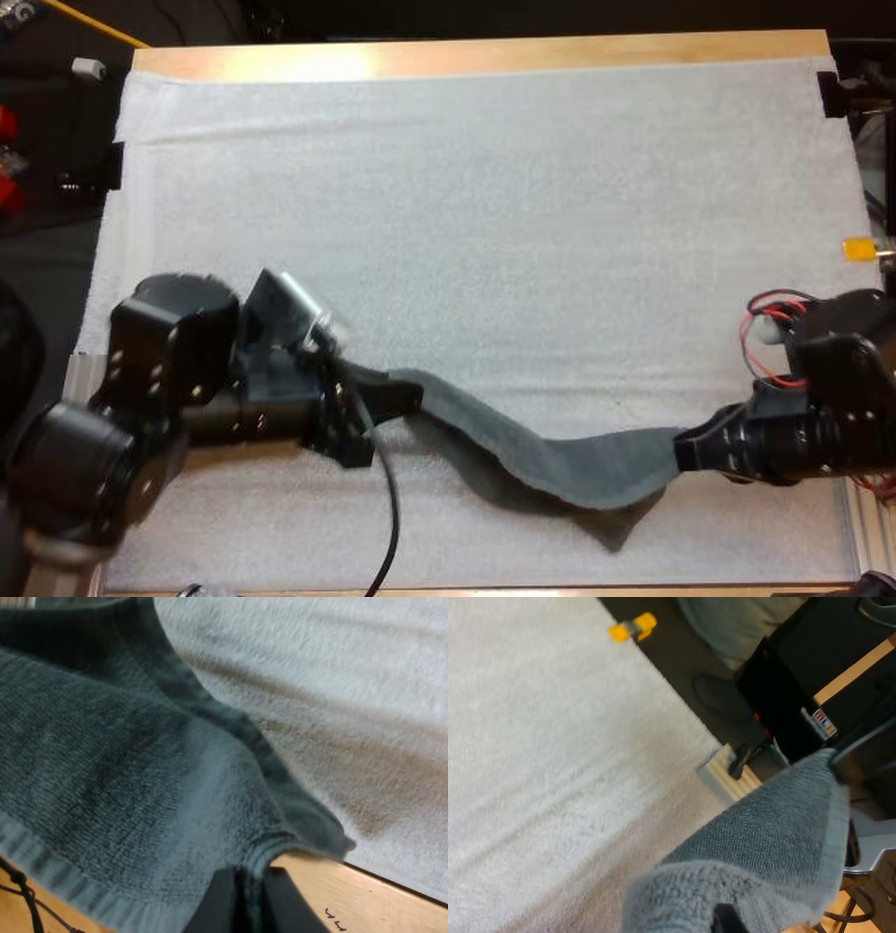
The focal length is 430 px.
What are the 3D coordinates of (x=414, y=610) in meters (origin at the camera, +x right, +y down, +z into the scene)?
(0.153, -0.133, 0.354)

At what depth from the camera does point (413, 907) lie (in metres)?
0.373

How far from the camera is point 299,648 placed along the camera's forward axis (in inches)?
15.92

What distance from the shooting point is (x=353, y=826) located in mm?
394

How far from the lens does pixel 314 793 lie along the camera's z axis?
0.410 meters

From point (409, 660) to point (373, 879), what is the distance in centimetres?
19.5

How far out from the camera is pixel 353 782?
0.390 m

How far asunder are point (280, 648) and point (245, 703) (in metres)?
0.064

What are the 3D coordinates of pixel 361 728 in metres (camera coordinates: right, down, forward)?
(0.119, -0.039, 0.384)

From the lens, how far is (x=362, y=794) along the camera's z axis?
0.387m

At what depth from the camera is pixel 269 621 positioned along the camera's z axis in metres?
0.415

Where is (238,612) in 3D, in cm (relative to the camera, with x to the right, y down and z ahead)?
(0.9, -15.9, 43.0)

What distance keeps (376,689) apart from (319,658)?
59 millimetres

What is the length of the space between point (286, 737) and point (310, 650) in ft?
0.278

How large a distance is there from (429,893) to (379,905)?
0.045 metres

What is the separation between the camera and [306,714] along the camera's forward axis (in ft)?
1.337

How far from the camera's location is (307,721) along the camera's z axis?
0.408 m

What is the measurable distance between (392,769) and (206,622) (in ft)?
0.787
